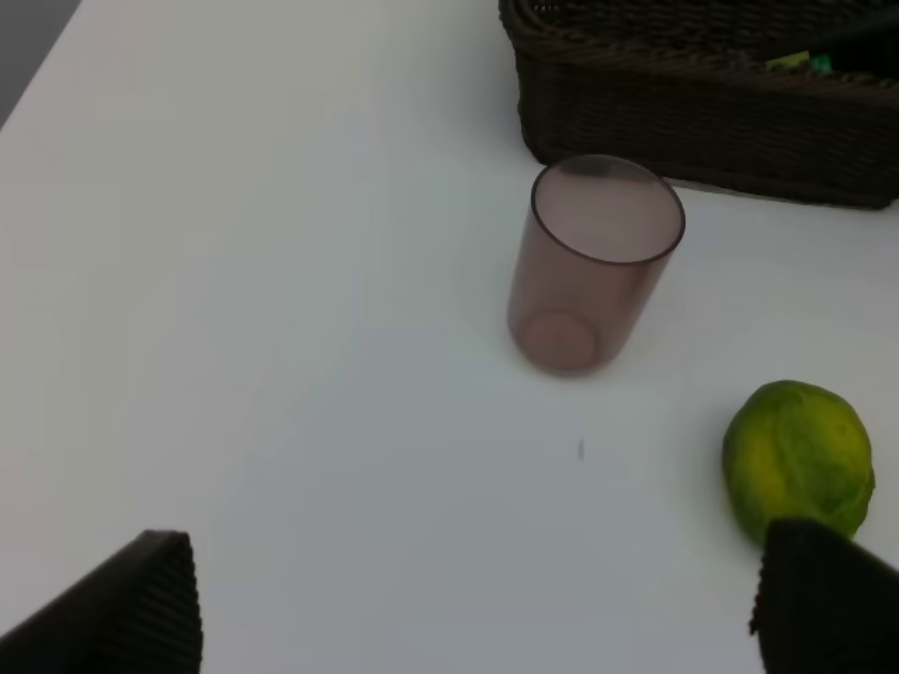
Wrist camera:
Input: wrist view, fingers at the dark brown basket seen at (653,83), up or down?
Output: up
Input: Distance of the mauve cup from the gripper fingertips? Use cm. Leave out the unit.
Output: 30.2
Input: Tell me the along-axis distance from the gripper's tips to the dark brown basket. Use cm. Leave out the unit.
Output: 37.3
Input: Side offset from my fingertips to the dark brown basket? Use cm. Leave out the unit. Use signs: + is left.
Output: -10.4
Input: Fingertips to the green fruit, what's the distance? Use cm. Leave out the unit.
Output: 27.7
